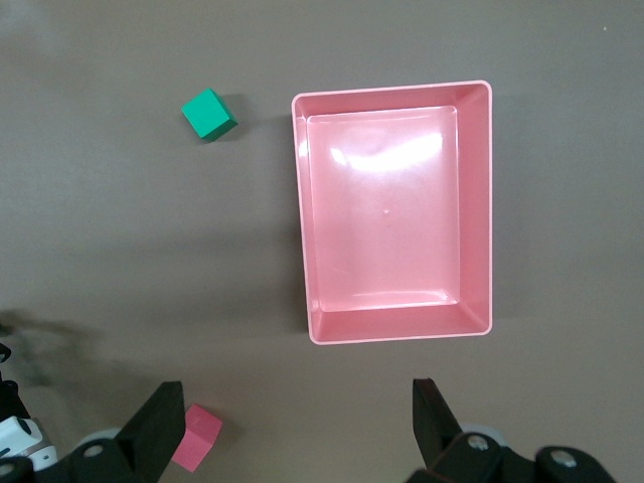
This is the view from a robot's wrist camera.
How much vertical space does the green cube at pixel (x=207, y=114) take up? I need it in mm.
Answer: 51 millimetres
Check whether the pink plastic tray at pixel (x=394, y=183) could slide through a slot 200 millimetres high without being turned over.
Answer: yep
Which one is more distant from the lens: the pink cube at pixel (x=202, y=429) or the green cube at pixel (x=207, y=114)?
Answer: the pink cube
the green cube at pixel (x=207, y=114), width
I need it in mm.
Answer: 53 millimetres
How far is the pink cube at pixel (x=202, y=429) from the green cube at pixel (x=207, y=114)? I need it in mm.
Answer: 477 millimetres
